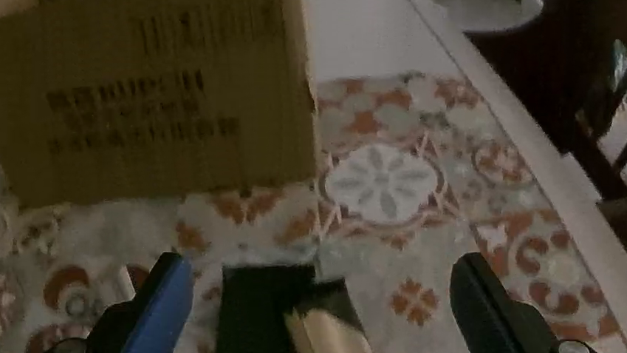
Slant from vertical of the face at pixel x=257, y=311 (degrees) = 87
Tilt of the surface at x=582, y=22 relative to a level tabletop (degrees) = 79
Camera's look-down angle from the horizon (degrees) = 41
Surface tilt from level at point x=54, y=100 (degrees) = 88
